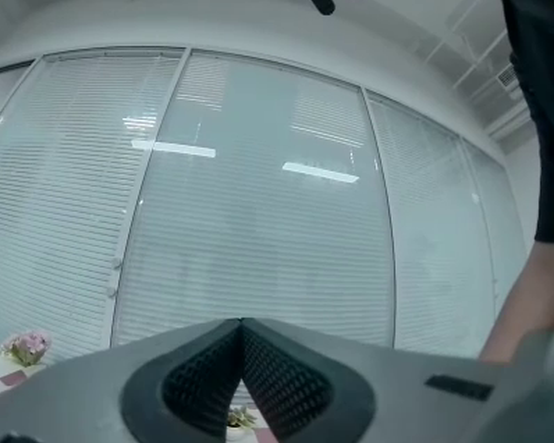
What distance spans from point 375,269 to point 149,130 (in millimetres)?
1128

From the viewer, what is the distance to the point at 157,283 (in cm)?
60.9

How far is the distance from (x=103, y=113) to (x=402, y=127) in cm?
170.1

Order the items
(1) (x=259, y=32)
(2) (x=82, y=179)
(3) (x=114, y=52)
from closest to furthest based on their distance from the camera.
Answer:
(2) (x=82, y=179) < (3) (x=114, y=52) < (1) (x=259, y=32)

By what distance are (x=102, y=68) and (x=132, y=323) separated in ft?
4.337

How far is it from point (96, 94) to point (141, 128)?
1.294 feet

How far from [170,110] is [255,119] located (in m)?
0.391

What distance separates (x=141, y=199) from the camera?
656 millimetres

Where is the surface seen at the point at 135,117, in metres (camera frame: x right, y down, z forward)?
(-0.616, -0.468, 0.735)

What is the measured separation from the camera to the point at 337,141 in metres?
0.995

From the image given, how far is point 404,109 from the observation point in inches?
50.75

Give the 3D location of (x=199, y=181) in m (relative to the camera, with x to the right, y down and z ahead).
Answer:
(-0.288, -0.150, 0.741)

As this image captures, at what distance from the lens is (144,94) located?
0.780 m

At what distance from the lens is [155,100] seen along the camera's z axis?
786 mm

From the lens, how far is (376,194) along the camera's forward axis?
38.47 inches

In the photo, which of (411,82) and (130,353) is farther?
(411,82)

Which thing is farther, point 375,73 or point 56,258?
point 375,73

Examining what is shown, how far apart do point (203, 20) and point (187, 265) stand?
158.5 cm

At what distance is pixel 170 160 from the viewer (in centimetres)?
72.7

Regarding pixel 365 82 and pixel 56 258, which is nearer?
pixel 56 258

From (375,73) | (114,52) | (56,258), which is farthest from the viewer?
(375,73)

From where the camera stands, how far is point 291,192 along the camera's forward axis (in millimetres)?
841

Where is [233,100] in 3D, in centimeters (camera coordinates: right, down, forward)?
(-19.2, -57.4, 89.0)
